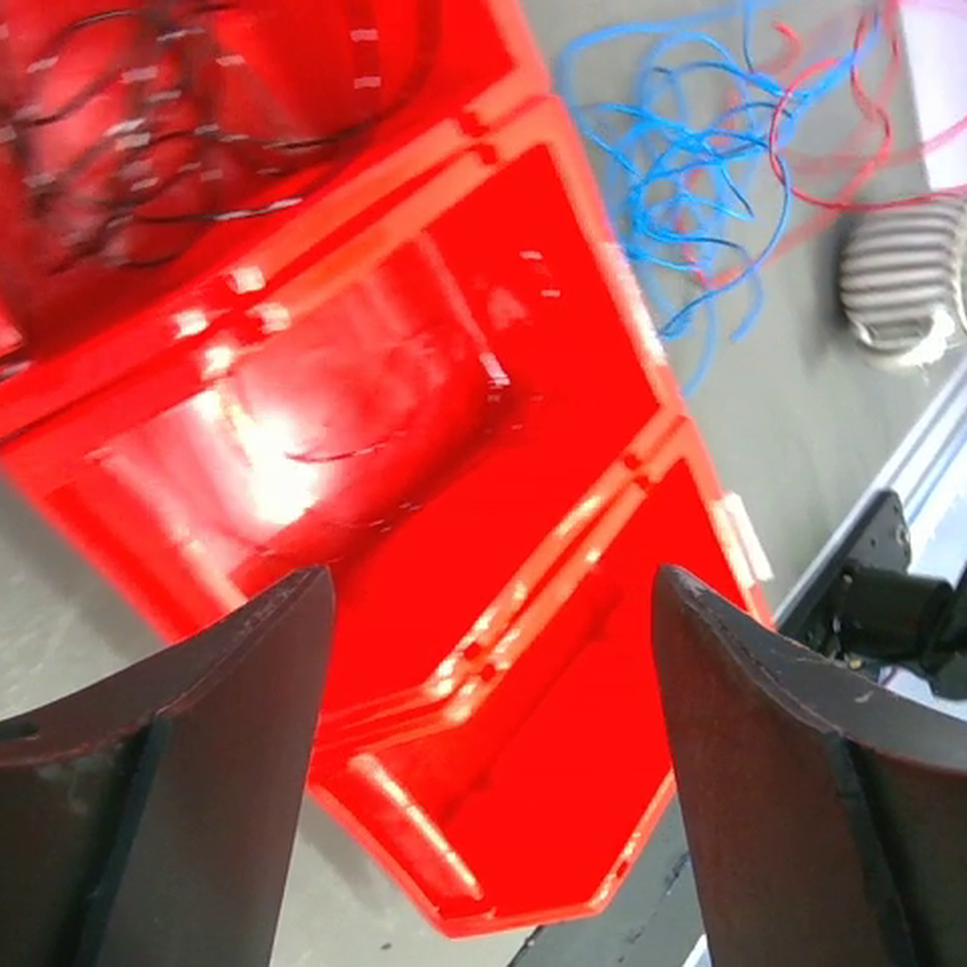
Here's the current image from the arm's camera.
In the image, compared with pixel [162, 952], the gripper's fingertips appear higher.
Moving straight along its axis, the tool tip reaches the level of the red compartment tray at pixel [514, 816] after 20 mm.
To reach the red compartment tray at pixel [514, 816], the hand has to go right.
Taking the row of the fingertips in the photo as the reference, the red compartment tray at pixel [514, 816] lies below it.
